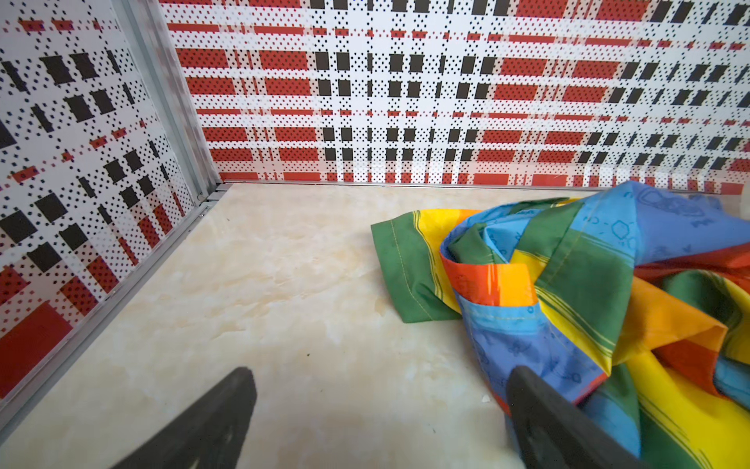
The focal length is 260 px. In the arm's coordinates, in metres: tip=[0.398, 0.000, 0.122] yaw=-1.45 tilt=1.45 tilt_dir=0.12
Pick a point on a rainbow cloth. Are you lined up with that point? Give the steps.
Rainbow cloth: at (597, 290)
Where the gripper would land, going straight down: below the image
Gap right in the image ≈ 0.150 m
Gap up in the image ≈ 0.075 m
Image right, in the arm's axes = (cos(yaw), sin(yaw)) = (cos(-1.45), sin(-1.45)) = (0.121, -0.993)
Image up, in the arm's axes = (-sin(yaw), cos(yaw)) = (0.993, 0.121)
Move = gap right × image right + gap up × image up = 0.150 × (0.121, -0.993) + 0.075 × (0.993, 0.121) = (0.093, -0.140) m
New position = tip + move = (0.398, 0.000) + (0.093, -0.140) = (0.491, -0.140) m
Distance to move = √(0.093² + (-0.140)²) = 0.168 m
Lined up (within 0.02 m)? 0.168 ≥ 0.02, so no
